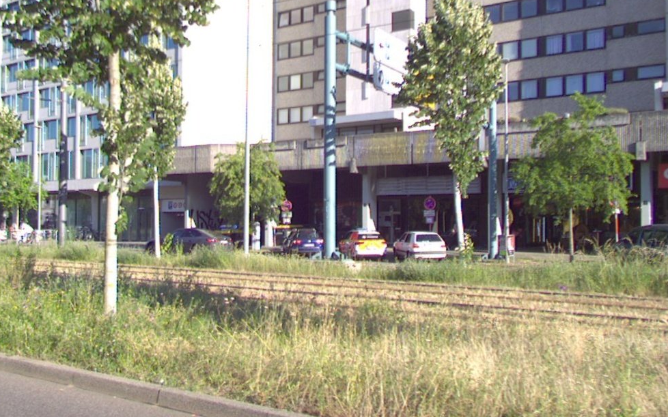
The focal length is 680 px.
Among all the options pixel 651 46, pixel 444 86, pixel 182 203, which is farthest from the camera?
pixel 182 203

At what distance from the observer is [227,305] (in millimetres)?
9972

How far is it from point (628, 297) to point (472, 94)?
7.07 metres

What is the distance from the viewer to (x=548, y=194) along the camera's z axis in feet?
103

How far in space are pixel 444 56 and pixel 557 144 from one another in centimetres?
1378

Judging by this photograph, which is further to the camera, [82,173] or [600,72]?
[82,173]

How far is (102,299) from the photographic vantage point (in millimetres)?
7393

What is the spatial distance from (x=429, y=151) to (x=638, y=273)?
23.9 meters

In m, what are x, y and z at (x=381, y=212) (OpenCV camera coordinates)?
(3.15, 0.27, 48.43)

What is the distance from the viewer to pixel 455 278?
16.0 metres

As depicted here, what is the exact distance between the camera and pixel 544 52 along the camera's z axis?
48.5 meters

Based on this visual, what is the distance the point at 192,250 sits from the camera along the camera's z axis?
20800 millimetres

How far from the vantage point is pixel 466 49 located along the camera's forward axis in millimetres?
16749

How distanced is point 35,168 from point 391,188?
110ft

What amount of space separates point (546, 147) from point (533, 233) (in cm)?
1598

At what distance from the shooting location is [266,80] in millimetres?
58339

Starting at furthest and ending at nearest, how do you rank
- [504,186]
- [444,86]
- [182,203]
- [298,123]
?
[298,123], [182,203], [504,186], [444,86]

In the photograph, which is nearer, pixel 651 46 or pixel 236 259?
pixel 236 259

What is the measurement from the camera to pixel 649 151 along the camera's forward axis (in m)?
34.3

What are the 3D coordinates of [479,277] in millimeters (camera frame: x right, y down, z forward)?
(3169, 1494, 15817)

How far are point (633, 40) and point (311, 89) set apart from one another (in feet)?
77.0

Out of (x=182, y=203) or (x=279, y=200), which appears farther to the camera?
(x=182, y=203)

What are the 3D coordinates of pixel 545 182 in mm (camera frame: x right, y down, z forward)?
(8476, -1048, 29424)
